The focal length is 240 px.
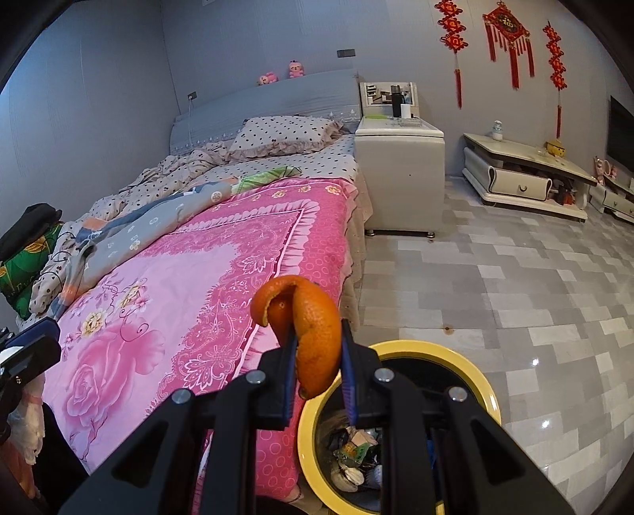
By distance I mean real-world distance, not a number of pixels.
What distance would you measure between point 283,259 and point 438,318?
0.724 m

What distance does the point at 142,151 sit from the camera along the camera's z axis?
5.690ft

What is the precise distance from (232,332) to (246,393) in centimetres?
29.7

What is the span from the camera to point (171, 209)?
81.9cm

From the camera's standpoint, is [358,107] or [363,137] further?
[358,107]

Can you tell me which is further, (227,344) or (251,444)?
(227,344)

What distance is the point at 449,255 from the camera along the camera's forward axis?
1.143 metres

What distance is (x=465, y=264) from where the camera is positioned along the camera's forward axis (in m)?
1.075

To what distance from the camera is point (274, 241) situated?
51.3cm

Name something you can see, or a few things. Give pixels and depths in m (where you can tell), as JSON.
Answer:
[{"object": "curled orange peel", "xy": [313, 336], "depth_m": 0.097}, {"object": "white nightstand", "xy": [400, 174], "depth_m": 1.086}, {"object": "pink floral blanket", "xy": [198, 285], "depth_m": 0.464}, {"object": "yellow-rimmed trash bin", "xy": [467, 364], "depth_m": 0.284}, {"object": "low TV cabinet", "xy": [523, 174]}, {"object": "grey tiled floor", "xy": [535, 285]}]

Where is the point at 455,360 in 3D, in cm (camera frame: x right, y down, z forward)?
(20.2, 13.1, 29.6)

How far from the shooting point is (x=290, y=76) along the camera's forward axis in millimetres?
1702

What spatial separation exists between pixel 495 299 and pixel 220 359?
3.588ft

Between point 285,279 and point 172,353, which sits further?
point 172,353

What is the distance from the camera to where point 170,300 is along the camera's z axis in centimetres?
45.4

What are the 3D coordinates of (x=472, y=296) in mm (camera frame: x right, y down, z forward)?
(693, 116, 919)

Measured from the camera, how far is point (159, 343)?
0.347m

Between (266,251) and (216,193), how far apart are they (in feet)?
1.687
